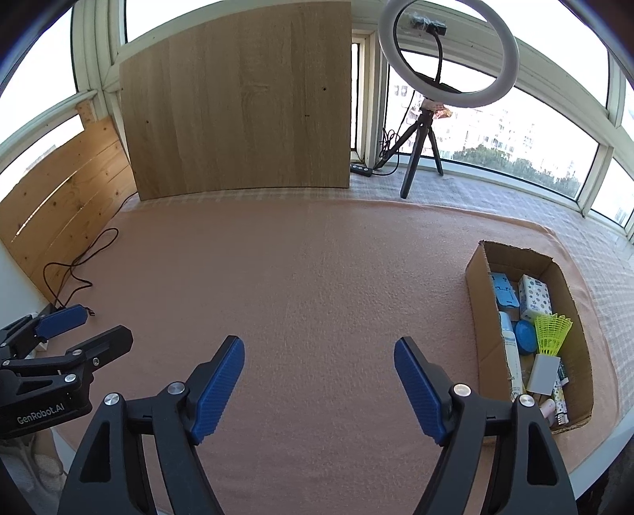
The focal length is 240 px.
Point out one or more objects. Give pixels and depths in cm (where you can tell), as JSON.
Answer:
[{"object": "yellow shuttlecock", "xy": [552, 331]}, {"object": "patterned pack", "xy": [534, 297]}, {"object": "ring light", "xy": [448, 56]}, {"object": "cardboard box", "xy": [482, 317], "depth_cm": 24.8}, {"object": "white bottle", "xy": [509, 353]}, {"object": "blue disc", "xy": [525, 332], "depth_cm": 23.4}]

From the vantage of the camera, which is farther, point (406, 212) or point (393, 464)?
point (406, 212)

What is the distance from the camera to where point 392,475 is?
0.554 feet

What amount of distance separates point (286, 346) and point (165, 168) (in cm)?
51.3

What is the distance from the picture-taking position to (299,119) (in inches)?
15.60

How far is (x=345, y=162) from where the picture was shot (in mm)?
447

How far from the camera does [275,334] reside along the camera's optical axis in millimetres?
277

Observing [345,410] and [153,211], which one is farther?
[153,211]

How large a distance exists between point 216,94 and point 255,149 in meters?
0.153

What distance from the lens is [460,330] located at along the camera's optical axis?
10.52 inches

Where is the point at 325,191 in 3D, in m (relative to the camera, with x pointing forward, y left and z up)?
(0.476, -0.014, 0.168)

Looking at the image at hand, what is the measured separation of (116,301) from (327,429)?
37.9 centimetres

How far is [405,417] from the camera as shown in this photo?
20.9 cm

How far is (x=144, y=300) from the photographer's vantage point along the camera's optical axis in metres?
0.311

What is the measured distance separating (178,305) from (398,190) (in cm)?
46.4

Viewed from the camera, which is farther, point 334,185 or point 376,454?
point 334,185

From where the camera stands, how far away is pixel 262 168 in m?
0.467

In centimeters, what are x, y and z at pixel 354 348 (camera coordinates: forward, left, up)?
(26.4, -4.0, -8.2)
